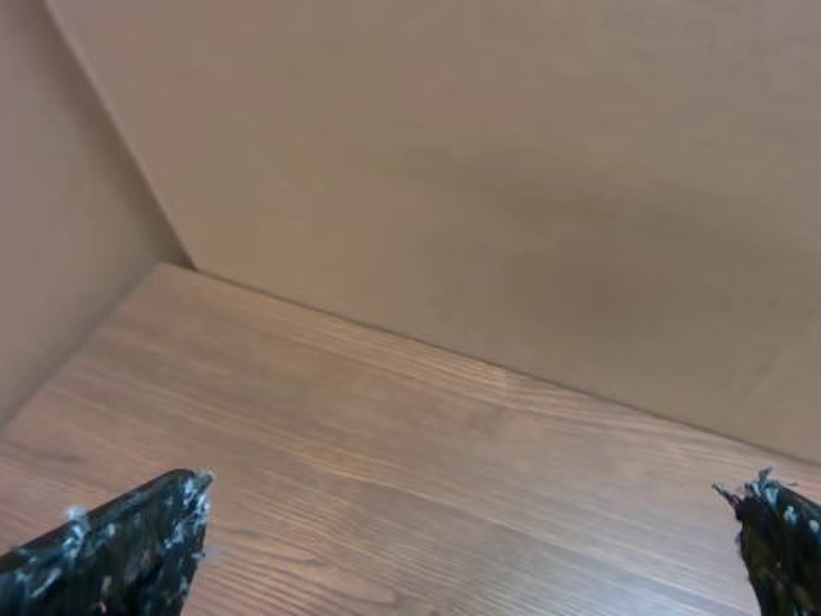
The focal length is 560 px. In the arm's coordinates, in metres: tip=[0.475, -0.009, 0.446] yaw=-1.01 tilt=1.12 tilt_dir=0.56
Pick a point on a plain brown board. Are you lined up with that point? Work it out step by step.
Plain brown board: at (599, 190)
Where the gripper would land if it went straight down: below the image
Offset right in the image ≈ 0.089 m
Offset up in the image ≈ 0.290 m
Image right, in the arm's axes = (cos(yaw), sin(yaw)) = (cos(-1.01), sin(-1.01)) = (0.532, -0.847)
Image up, in the arm's axes = (-sin(yaw), cos(yaw)) = (0.847, 0.532)
Move = offset right × image right + offset up × image up = 0.089 × (0.532, -0.847) + 0.290 × (0.847, 0.532) = (0.293, 0.079) m
Goal = tip + move = (0.475, -0.009) + (0.293, 0.079) = (0.768, 0.070) m
Length of the move = √(0.293² + 0.079²) = 0.303 m
Lined up (within 0.02 m)? 0.303 ≥ 0.02, so no
